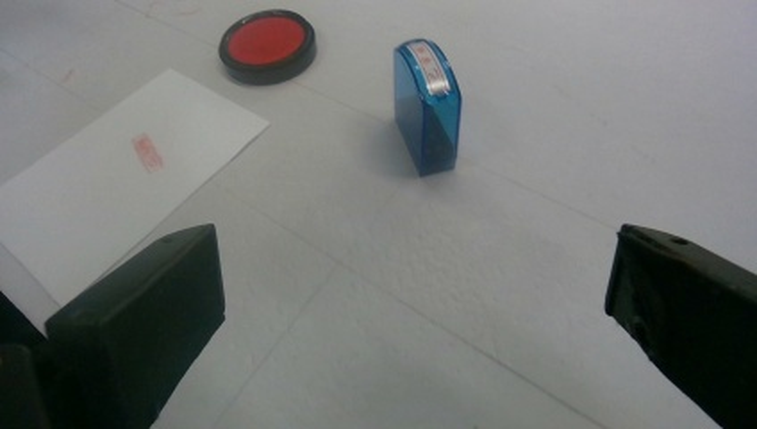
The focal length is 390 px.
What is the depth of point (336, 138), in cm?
24.0
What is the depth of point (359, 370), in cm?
17.0
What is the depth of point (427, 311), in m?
0.18
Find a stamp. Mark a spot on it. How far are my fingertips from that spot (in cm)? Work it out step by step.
Where the fingertips would meet: at (408, 236), depth ≈ 11.2 cm
Stamp: at (429, 108), depth ≈ 18.1 cm
Ahead = object depth - fingertip depth = 18.1 - 11.2 = 6.9 cm
Right of the fingertips ≈ 1.5 cm
Down from the fingertips ≈ -5.6 cm
Straight-line distance = √(ahead² + right² + down²) = √(6.9² + 1.5² + (-5.6)²) = 9.0 cm
